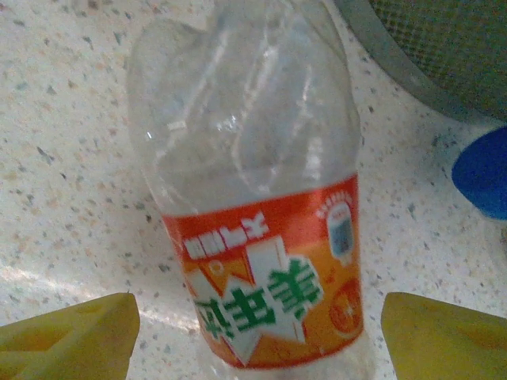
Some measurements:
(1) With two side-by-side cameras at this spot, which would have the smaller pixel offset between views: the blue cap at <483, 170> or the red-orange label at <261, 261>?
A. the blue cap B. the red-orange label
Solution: A.
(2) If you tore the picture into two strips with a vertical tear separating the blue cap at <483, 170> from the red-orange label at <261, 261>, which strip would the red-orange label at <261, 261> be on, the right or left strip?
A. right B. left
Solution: B.
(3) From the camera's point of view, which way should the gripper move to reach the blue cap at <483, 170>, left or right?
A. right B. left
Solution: A.
